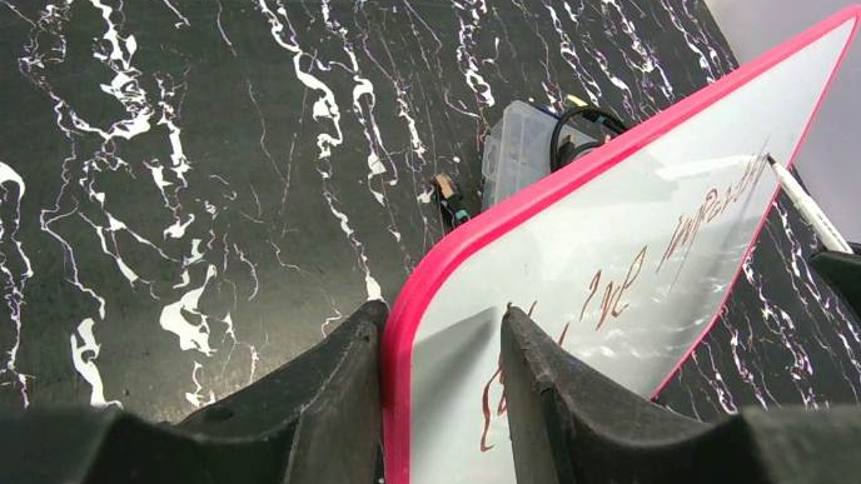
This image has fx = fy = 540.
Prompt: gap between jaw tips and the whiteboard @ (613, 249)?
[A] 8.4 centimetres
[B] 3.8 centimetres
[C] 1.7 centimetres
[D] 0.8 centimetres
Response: A

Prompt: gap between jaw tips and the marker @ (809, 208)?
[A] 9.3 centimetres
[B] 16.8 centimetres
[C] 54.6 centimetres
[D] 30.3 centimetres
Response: D

